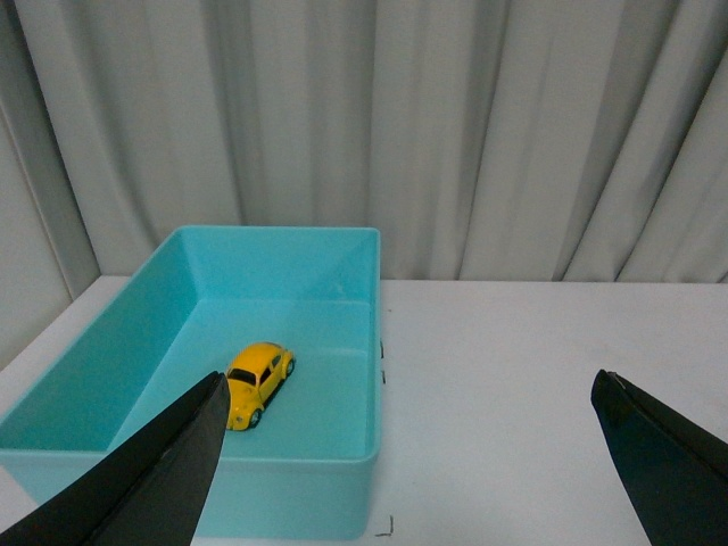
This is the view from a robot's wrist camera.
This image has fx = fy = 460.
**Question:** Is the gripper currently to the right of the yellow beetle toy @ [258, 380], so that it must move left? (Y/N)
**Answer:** Y

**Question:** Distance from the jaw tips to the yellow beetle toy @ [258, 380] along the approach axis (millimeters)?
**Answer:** 231

